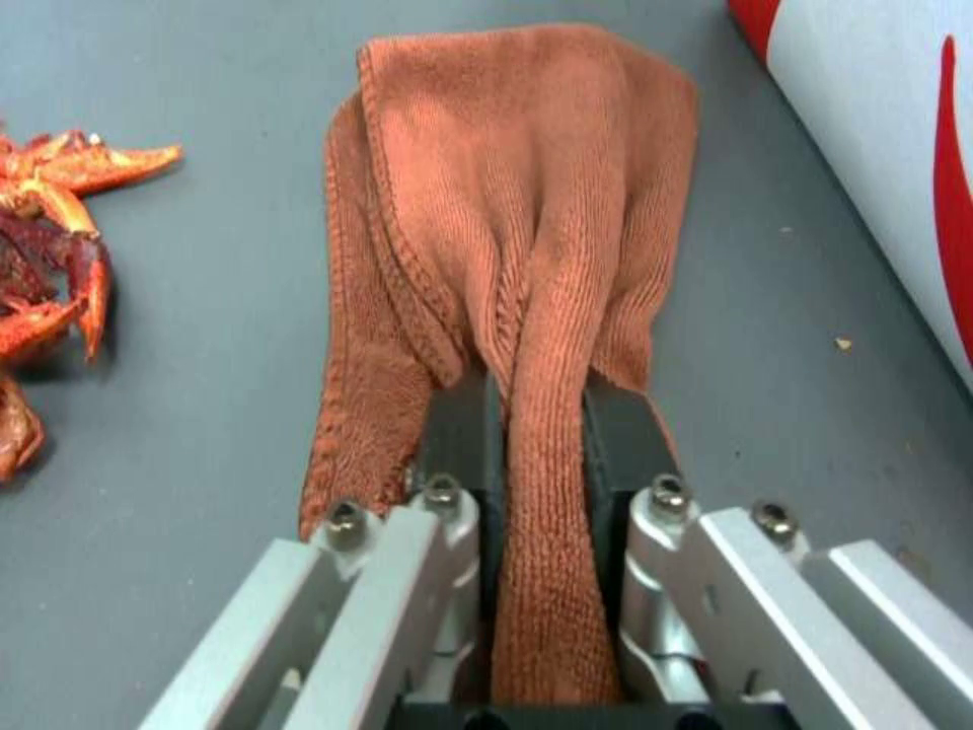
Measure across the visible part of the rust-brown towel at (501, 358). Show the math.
Real size ≈ 8.8 cm
Endpoints: (329, 335), (646, 379)
Size in pixels = sqrt((646 - 329)^2 + (379 - 335)^2) = 320 px
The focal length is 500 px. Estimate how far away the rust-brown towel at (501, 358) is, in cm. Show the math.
Distance from the camera = focal length * real size / size in pixels = 500 * 8.8 / 320 = 13.8 cm
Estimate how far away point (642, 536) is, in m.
0.086
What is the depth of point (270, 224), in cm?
17.5
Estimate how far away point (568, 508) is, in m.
0.102
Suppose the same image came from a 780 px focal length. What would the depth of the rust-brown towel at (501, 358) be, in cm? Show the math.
Distance from the camera = focal length * real size / size in pixels = 780 * 8.8 / 320 = 21.5 cm
